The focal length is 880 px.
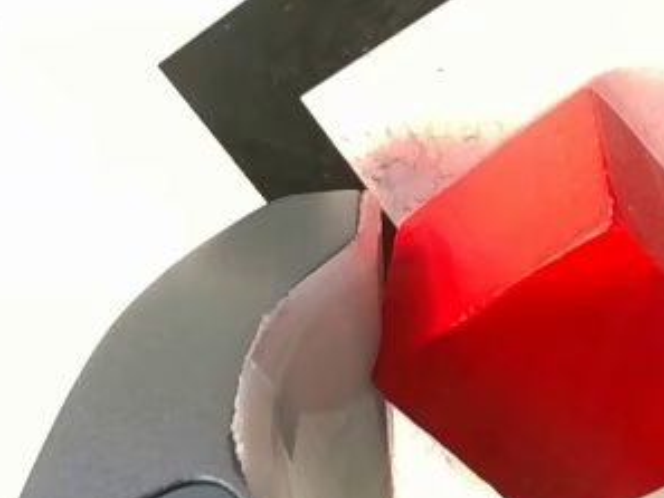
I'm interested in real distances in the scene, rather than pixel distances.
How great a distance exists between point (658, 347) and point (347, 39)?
72mm

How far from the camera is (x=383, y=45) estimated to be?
145mm

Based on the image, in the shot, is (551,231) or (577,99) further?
(577,99)

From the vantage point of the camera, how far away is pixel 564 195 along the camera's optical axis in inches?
4.47

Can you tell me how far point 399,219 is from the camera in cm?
16.1

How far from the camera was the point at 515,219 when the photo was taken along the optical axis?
0.387ft

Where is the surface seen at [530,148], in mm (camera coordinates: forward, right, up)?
(132, 30, 15)

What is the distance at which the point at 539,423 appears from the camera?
0.12m

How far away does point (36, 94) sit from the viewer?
0.16m

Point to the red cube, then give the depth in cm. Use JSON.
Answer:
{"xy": [584, 318], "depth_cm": 10.6}

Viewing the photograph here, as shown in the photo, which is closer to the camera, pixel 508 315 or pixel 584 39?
pixel 508 315

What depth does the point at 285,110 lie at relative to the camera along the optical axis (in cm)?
15.4

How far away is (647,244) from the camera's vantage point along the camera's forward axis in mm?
103

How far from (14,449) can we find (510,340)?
0.15 m

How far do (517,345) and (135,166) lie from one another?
87 mm

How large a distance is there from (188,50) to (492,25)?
0.170 feet

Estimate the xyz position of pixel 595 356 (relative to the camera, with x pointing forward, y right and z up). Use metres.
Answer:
(0.109, 0.033, -0.014)

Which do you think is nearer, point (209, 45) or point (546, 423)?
point (546, 423)
